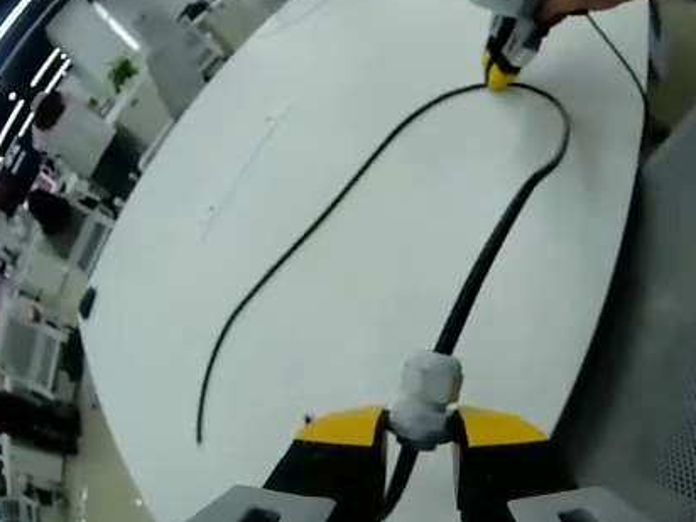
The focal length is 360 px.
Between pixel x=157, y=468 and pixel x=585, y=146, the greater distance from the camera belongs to pixel x=157, y=468.
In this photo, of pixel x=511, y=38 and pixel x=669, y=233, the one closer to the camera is pixel x=669, y=233.
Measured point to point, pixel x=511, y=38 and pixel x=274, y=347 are four hundred thirty millimetres apart.
